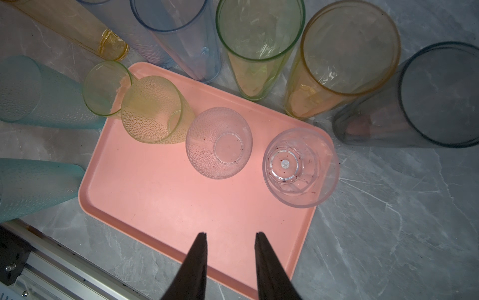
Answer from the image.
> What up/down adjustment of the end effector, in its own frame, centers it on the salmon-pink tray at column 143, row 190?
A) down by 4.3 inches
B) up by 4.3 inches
A
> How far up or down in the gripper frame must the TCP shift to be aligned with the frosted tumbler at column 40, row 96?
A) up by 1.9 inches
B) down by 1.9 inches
A
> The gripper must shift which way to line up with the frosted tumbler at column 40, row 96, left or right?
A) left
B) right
A
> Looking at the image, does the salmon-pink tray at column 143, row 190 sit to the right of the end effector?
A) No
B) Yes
A
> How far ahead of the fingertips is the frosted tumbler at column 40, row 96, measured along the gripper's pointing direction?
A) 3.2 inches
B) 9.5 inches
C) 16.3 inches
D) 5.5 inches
D
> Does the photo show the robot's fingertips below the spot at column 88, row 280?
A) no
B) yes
A
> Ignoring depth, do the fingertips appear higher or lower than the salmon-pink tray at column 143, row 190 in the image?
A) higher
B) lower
B
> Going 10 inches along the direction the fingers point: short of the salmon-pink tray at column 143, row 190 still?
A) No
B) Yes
A
